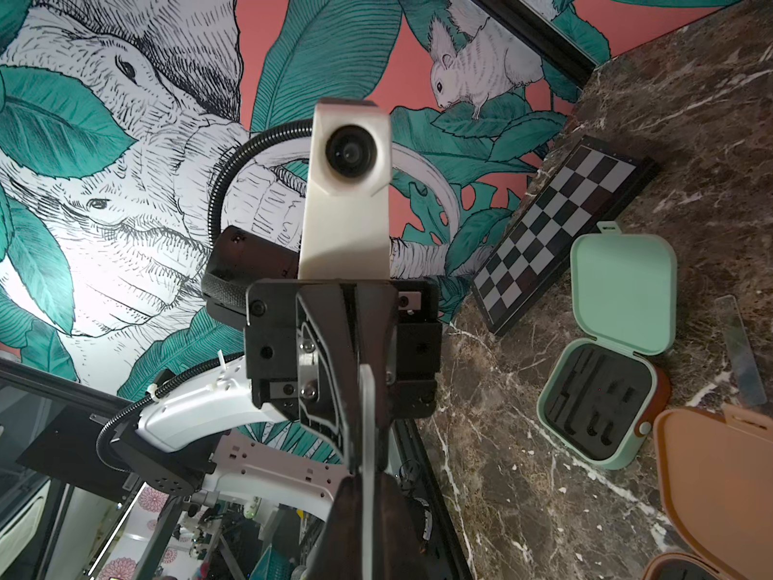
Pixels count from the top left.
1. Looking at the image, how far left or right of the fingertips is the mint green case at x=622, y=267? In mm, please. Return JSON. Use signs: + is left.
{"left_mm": -246}
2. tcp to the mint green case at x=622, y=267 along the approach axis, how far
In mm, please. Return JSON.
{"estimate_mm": 233}
